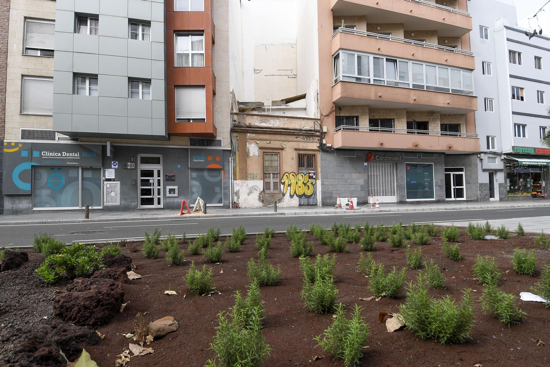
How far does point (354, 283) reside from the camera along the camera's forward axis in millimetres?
4023

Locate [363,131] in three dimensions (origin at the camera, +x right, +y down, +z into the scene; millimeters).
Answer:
(6081, -3524, 21844)

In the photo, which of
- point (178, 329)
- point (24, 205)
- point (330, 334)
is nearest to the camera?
point (330, 334)

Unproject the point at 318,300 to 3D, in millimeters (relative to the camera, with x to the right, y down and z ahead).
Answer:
(414, 1120, 3053)

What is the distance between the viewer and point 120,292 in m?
3.24

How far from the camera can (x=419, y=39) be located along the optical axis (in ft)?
84.4

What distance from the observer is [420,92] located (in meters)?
23.0

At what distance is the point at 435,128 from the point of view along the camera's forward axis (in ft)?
81.8

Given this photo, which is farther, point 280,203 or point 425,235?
point 280,203

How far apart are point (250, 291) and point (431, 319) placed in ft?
5.14

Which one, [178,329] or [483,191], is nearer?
[178,329]

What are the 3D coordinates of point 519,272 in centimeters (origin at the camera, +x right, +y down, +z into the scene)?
(307, 111, 400)

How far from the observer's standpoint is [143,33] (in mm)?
18797

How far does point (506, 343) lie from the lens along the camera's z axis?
7.91 ft

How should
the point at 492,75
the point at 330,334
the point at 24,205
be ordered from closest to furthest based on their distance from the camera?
the point at 330,334 < the point at 24,205 < the point at 492,75

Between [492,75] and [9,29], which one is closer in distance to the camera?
[9,29]

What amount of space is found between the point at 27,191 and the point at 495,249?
21170 millimetres

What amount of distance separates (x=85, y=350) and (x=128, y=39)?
63.9 feet

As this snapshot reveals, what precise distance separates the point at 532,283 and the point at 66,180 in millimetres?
20830

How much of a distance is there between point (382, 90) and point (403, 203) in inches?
327

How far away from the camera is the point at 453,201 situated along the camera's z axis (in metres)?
26.1

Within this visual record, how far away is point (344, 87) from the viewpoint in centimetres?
2138

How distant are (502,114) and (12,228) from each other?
3425 cm
